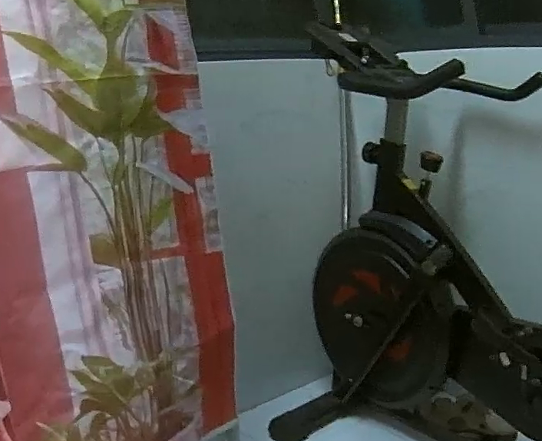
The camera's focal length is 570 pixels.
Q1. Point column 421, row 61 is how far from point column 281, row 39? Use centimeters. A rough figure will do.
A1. 47 centimeters

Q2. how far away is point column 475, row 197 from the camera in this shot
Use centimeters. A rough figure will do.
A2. 147 centimeters

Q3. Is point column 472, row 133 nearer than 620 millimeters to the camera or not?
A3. no

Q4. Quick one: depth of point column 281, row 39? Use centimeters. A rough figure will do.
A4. 177 centimeters

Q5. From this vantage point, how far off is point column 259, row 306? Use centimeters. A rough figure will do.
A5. 157 centimeters

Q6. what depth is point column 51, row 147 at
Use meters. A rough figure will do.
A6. 0.84 meters

